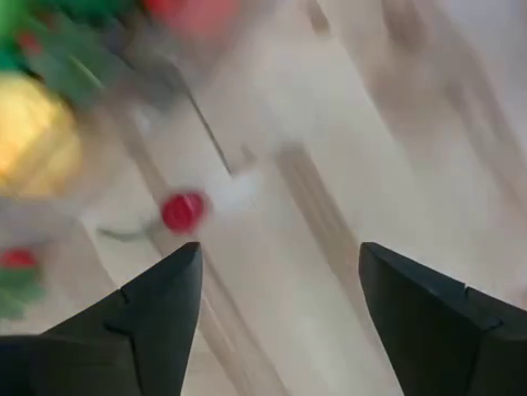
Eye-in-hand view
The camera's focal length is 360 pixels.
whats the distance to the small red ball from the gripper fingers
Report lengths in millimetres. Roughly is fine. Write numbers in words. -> eighty-nine millimetres
